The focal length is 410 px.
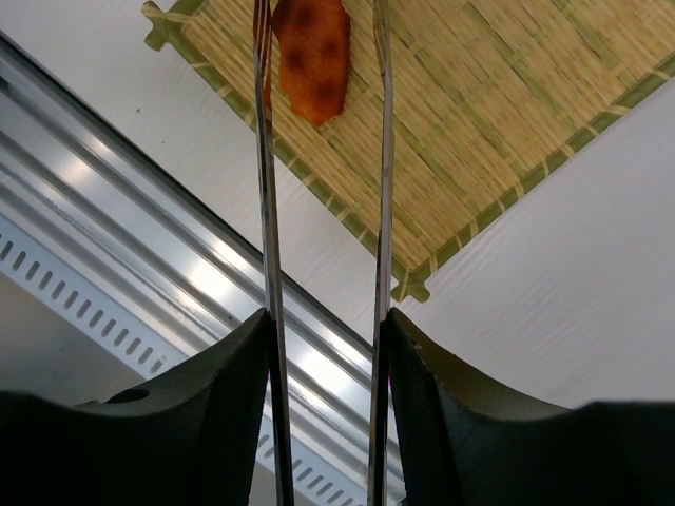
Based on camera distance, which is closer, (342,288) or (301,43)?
(301,43)

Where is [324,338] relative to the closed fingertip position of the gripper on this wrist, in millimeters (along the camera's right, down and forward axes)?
(-5, 38, 143)

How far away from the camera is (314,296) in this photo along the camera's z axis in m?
0.28

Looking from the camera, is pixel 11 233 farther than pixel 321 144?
Yes

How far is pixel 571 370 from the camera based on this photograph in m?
0.28

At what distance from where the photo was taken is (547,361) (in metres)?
0.28

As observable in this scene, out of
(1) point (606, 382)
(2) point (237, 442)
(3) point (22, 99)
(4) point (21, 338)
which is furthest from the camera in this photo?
(4) point (21, 338)

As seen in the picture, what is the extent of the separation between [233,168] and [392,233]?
0.11 m

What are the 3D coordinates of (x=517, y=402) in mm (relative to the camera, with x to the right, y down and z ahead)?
(32, 26, 72)

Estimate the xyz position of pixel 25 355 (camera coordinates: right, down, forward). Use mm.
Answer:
(-239, 76, 313)

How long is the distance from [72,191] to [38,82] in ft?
0.23

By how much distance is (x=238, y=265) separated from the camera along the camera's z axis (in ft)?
0.92

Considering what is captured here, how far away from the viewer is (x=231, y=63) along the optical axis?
233mm

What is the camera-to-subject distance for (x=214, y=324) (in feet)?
0.97

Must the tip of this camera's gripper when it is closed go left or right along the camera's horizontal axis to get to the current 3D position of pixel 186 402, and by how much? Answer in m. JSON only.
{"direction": "left", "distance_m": 0.021}

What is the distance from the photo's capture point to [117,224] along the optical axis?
10.99 inches

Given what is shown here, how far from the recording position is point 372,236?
0.838 ft

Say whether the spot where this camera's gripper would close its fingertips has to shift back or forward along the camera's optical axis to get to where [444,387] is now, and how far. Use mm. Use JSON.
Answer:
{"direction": "back", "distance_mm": 68}

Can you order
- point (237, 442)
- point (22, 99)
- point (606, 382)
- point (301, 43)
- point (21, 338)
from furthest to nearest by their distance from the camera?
point (21, 338)
point (606, 382)
point (22, 99)
point (301, 43)
point (237, 442)

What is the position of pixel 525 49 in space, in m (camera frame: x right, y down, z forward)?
(0.103, -0.114, 0.224)

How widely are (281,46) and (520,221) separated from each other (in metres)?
0.17

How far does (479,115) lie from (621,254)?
0.13 meters

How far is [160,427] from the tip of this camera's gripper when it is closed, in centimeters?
9.8

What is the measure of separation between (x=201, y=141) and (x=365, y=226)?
4.54 inches

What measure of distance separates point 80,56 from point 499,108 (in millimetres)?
252

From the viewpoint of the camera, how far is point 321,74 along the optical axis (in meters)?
0.22

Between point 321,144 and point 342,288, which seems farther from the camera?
point 342,288
